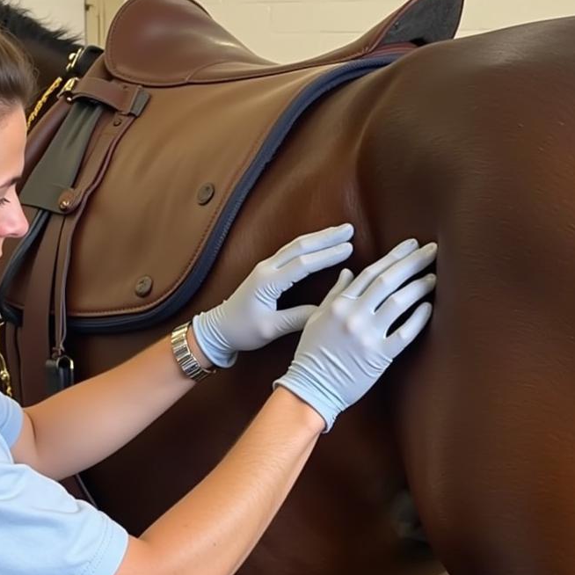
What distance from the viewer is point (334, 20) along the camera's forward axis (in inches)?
186

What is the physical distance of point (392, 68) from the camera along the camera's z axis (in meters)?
1.14

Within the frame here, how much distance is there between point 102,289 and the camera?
1.39m

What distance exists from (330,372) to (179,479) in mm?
388

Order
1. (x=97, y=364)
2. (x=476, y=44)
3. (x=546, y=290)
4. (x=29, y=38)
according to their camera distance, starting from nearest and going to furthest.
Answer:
(x=546, y=290)
(x=476, y=44)
(x=97, y=364)
(x=29, y=38)

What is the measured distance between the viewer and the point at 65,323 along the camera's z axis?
55.7 inches

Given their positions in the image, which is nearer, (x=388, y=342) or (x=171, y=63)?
(x=388, y=342)

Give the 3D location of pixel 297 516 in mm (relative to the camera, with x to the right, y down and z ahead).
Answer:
(11, 258, 1202)

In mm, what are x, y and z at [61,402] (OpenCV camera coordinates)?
(-266, 134, 1254)

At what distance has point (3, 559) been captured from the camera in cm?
82

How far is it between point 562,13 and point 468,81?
11.8 feet

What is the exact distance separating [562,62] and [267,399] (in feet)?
1.46

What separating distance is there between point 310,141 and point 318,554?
464 millimetres

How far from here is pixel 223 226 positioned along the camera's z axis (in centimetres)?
123

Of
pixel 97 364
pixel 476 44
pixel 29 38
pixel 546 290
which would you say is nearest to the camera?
pixel 546 290

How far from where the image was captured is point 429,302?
1011 millimetres

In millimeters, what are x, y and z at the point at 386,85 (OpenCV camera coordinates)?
(102, -208, 1127)

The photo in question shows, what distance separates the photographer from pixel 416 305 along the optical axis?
103 centimetres

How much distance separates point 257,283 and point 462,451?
296 millimetres

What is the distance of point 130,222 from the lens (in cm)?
140

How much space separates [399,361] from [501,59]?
0.30m

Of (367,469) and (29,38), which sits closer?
(367,469)

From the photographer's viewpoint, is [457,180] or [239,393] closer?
[457,180]
